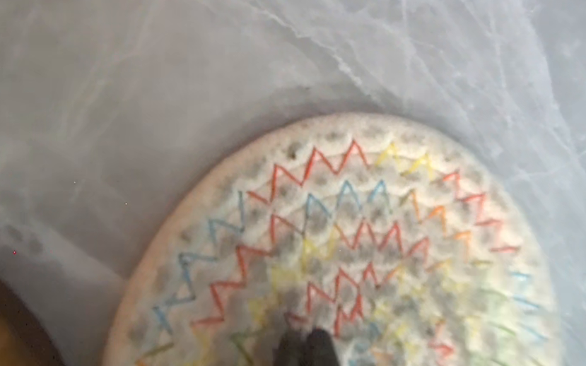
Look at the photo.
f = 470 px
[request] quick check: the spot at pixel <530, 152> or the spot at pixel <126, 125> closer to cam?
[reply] the spot at pixel <126, 125>
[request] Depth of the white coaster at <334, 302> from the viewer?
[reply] roughly 0.111 metres
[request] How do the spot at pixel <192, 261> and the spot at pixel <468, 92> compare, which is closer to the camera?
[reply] the spot at pixel <192, 261>
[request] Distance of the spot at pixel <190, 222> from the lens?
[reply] roughly 0.098 metres
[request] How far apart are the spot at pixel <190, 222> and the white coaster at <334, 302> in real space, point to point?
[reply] roughly 0.036 metres
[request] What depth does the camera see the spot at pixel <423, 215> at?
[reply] roughly 0.116 metres
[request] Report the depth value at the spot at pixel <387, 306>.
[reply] roughly 0.115 metres
